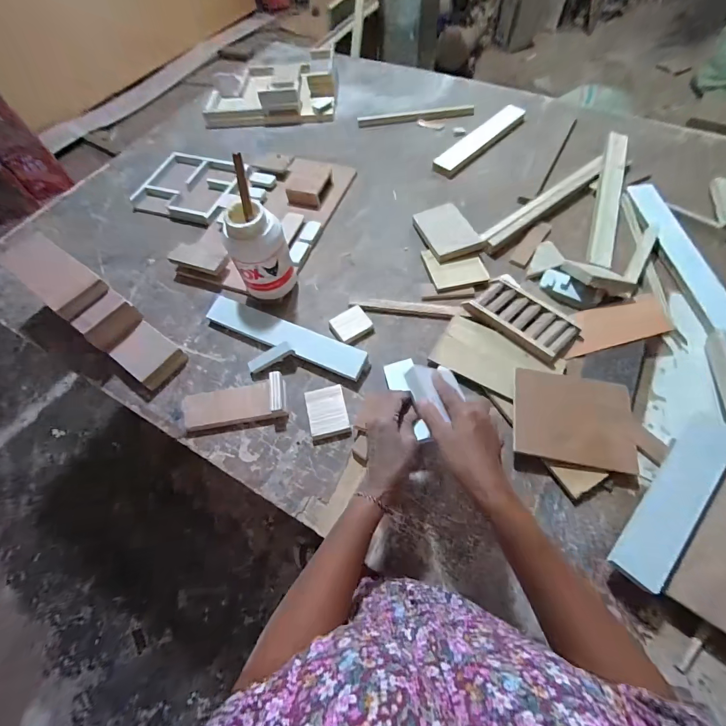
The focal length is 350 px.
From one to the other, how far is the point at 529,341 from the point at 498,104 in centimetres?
82.7

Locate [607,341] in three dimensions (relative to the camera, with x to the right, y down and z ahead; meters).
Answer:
(0.449, -0.040, 0.637)

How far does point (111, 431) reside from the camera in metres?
1.624

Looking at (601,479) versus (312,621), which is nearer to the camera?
(312,621)

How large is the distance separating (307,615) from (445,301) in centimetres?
52.3

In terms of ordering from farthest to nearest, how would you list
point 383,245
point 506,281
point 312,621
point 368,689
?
1. point 383,245
2. point 506,281
3. point 312,621
4. point 368,689

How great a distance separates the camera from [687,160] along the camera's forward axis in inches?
35.79

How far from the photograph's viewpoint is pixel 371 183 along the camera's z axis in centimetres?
84.1

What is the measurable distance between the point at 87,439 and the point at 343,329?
1.652 m

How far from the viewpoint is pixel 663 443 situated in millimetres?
499

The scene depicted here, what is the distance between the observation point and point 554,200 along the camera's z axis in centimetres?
75.0

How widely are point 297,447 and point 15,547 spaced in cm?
173.8

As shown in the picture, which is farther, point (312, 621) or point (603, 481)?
point (603, 481)

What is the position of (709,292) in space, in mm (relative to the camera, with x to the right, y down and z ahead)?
(615, -124, 614)

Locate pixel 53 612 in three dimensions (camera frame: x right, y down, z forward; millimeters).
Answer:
(-1182, 951, 1324)

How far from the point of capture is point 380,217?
76.6 cm

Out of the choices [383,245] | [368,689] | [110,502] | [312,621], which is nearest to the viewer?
[368,689]

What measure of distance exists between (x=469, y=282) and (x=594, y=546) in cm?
46.2

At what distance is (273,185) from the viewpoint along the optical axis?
2.695ft

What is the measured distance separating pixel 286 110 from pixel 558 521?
1150 mm

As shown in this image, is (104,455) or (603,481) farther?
(104,455)

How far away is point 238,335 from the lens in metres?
0.645

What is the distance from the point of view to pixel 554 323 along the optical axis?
0.580 m
